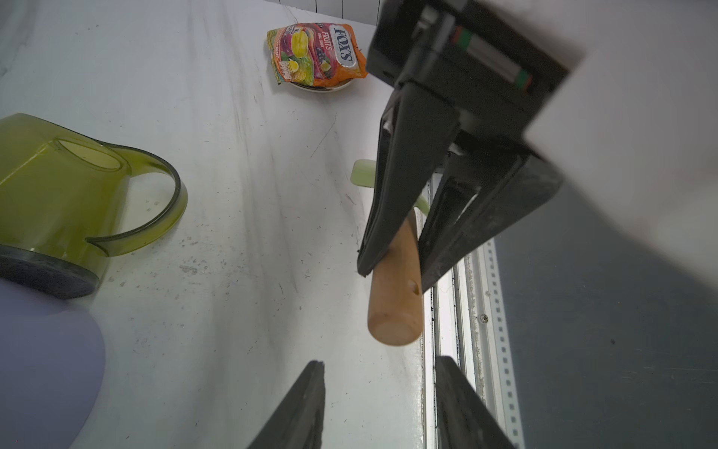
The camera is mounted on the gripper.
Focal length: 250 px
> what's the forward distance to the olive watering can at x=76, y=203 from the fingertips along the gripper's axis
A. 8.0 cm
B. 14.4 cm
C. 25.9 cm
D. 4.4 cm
B.
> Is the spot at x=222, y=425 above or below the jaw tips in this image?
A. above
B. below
B.
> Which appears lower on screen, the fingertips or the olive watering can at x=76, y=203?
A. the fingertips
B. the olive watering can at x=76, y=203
A.
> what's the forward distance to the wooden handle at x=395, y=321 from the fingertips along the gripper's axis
1.3 cm
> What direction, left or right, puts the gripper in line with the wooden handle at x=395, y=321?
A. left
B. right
B.
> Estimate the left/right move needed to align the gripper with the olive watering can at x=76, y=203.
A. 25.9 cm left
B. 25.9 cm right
A.
